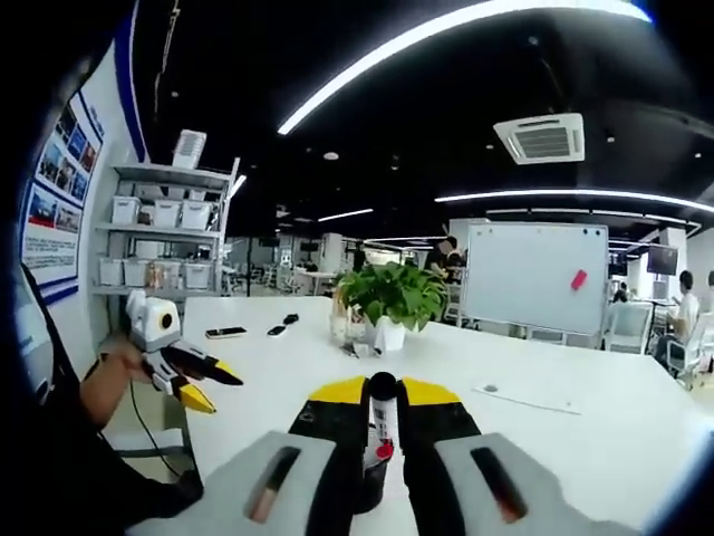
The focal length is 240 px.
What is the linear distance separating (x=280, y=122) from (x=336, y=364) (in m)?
2.958

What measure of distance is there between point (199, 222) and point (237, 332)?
5.473 ft

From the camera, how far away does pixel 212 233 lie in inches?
71.58

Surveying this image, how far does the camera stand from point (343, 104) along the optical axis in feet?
6.862

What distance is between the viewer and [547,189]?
2.992 meters

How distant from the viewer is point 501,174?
9.955 ft

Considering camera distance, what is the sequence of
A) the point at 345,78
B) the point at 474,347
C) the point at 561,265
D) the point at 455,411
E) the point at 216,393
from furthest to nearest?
the point at 345,78 > the point at 561,265 > the point at 474,347 > the point at 216,393 > the point at 455,411

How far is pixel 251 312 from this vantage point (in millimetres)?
1168

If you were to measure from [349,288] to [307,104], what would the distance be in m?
2.245

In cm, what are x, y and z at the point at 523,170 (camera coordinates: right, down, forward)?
(219.8, -151.1, 271.3)

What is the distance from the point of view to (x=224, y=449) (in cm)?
22.0

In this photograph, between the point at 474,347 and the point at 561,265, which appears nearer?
the point at 474,347

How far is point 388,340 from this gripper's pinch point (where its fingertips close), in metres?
0.668

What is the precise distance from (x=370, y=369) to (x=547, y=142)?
2.673 meters

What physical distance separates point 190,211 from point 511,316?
2.725 meters

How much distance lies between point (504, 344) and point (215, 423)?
1.023m

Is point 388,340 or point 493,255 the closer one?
point 388,340

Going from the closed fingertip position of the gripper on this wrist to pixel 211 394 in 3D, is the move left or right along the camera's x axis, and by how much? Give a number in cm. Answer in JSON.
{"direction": "left", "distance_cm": 34.8}

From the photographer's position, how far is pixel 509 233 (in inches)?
48.26

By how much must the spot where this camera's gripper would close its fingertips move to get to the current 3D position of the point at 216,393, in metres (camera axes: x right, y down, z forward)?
(-0.340, 0.196, 0.234)

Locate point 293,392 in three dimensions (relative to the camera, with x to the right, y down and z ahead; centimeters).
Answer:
(-17.6, 26.1, 44.7)

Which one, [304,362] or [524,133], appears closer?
[304,362]

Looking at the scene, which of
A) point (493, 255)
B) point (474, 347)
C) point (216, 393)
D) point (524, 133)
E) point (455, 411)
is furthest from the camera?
point (524, 133)

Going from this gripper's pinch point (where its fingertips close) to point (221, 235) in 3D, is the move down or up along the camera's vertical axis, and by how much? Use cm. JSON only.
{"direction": "up", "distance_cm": 40.5}

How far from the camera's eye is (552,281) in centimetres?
102.2

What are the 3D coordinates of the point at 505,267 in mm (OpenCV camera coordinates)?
(776, -33, 1236)

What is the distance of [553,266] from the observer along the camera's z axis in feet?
3.345
